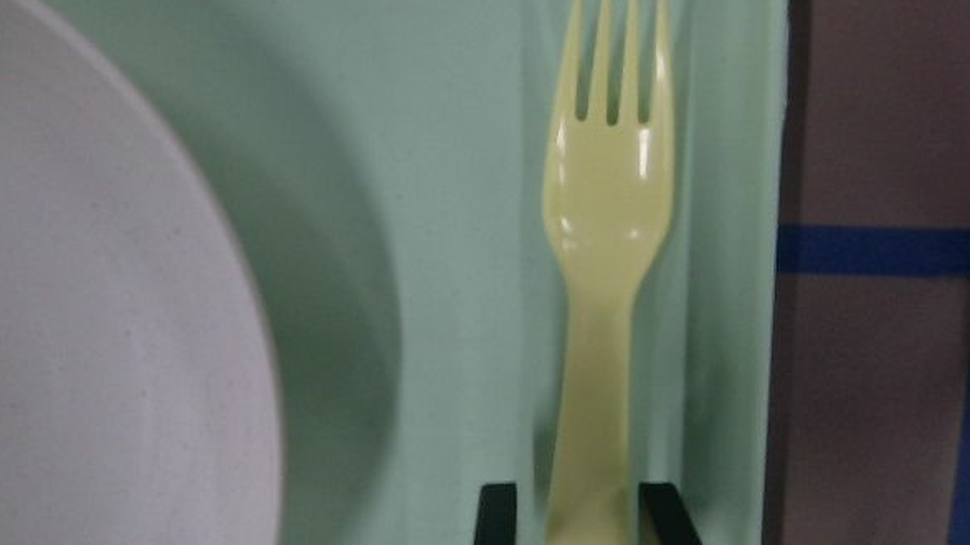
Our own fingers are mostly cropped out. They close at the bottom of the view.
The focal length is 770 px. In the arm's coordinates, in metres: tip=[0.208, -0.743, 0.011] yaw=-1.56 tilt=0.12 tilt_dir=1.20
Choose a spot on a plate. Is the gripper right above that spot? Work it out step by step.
Plate: at (137, 448)
Spot straight below the gripper: (577, 533)
Offset right in the image ≈ -0.101 m
Offset up in the image ≈ 0.016 m
Image right, in the arm's axes = (cos(yaw), sin(yaw)) = (cos(-1.56), sin(-1.56)) = (0.011, -1.000)
Image up, in the arm's axes = (-sin(yaw), cos(yaw)) = (1.000, 0.011)
Move = offset right × image right + offset up × image up = -0.101 × (0.011, -1.000) + 0.016 × (1.000, 0.011) = (0.015, 0.101) m
Target = tip + move = (0.208, -0.743) + (0.015, 0.101) = (0.223, -0.642) m
Distance to move = √(0.015² + 0.101²) = 0.102 m
Lined up (within 0.02 m)? 0.102 ≥ 0.02, so no
